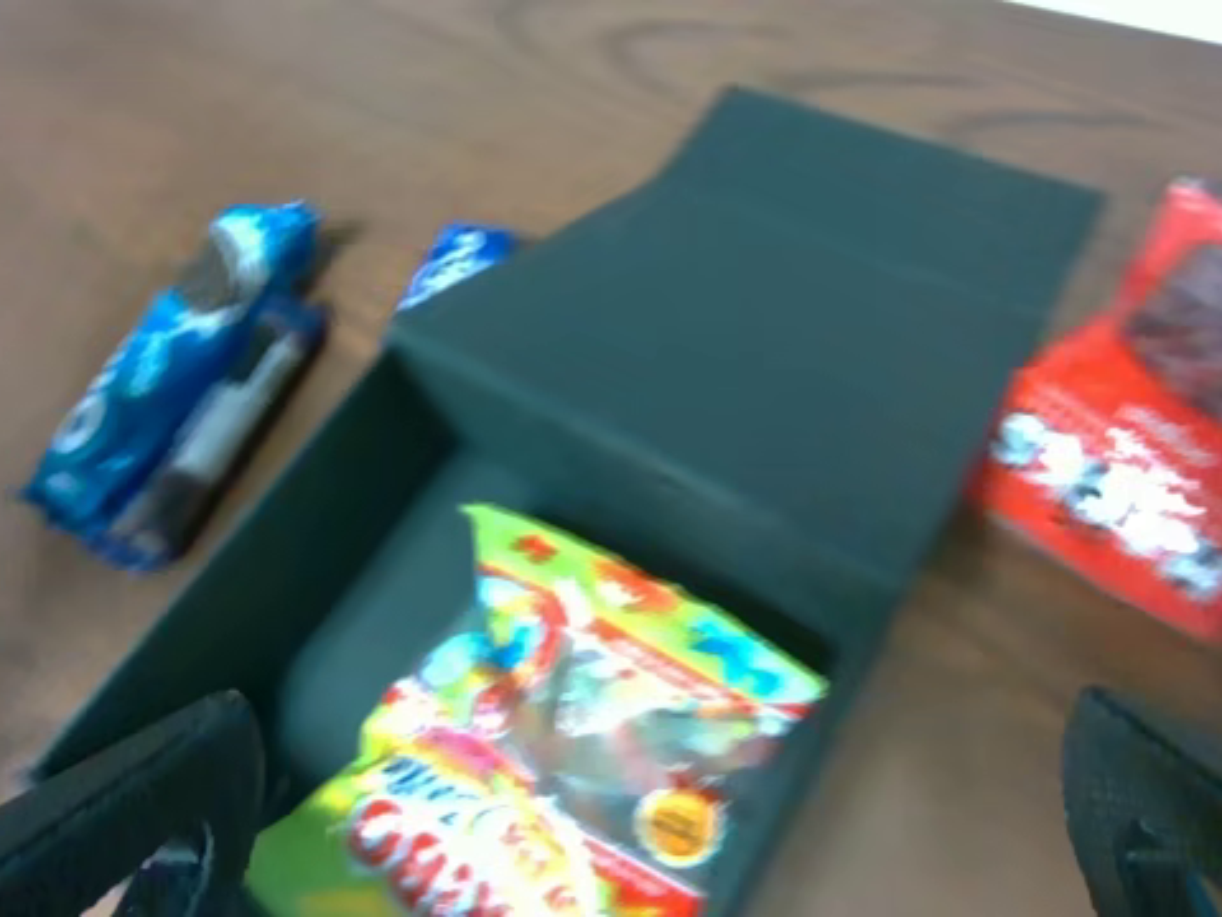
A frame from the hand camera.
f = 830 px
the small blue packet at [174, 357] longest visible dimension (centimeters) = 18.4
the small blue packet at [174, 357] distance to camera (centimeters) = 37.5
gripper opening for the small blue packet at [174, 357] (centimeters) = 4.4
